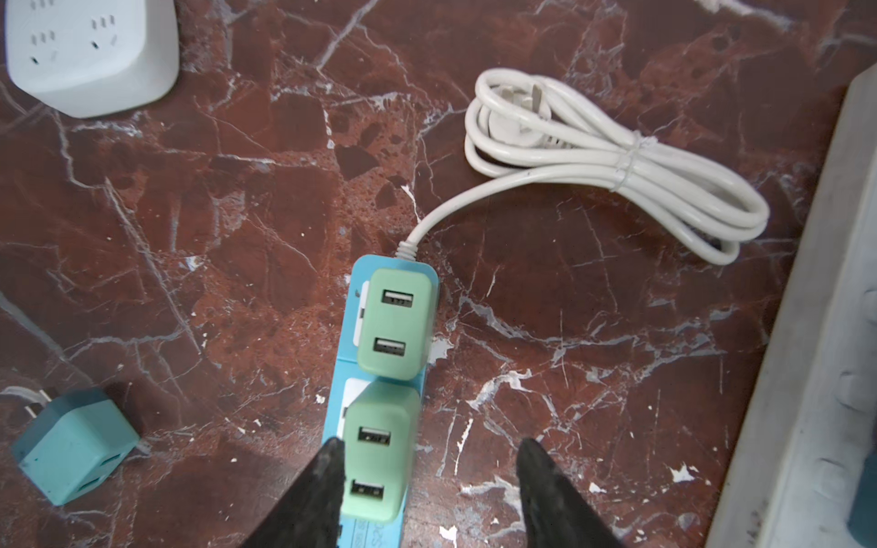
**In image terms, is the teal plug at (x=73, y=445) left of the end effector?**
yep

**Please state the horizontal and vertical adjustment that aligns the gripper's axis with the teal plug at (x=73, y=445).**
7.9 inches left, then 2.9 inches down

